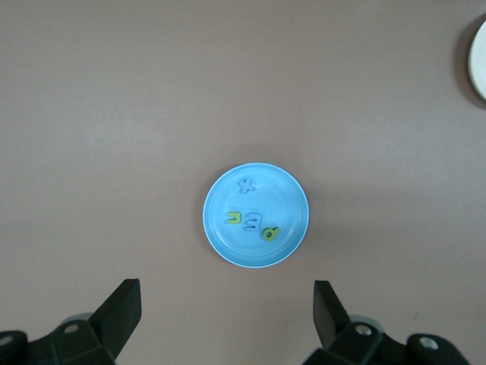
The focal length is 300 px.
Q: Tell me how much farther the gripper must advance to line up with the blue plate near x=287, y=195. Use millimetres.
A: 413 millimetres
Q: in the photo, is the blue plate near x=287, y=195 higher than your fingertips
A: yes
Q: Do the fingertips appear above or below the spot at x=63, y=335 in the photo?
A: above
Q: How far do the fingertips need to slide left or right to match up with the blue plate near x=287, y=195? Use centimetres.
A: 9.1 centimetres to the right
